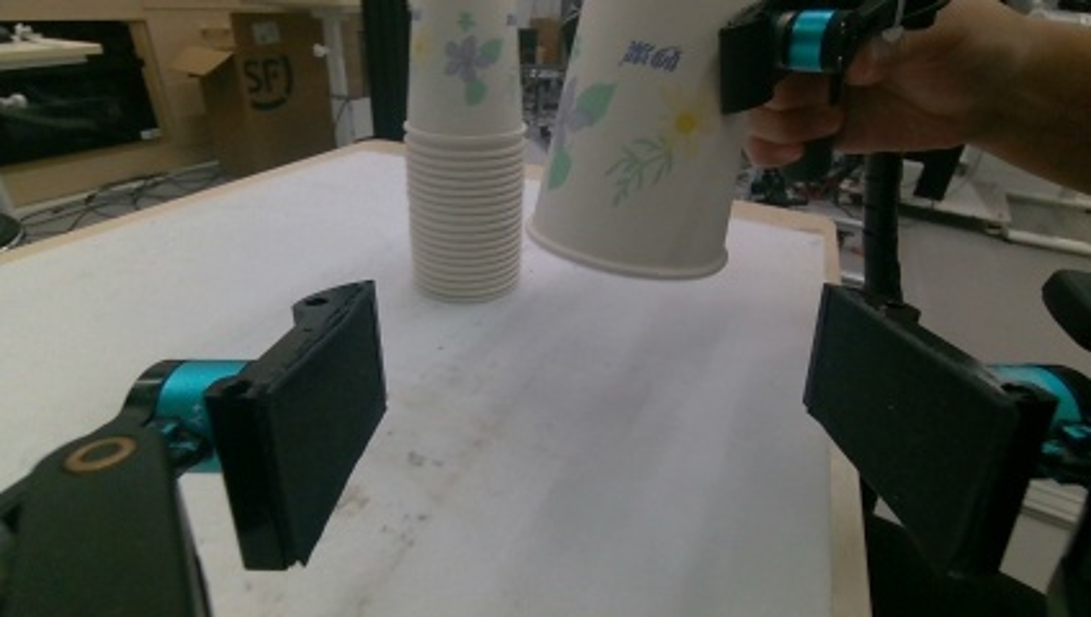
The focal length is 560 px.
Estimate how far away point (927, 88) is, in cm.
23.4
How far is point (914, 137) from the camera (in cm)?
25.3
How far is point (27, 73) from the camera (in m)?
1.99
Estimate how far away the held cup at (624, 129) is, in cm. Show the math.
Actual size ~ 5.4 cm
Opposite edges: (558, 121), (739, 144)
Apparent size = sqrt((739 - 558)**2 + (144 - 121)**2) = 182 px
Depth = focal length * actual size / apparent size = 560 * 5.4 / 182 = 16.6 cm
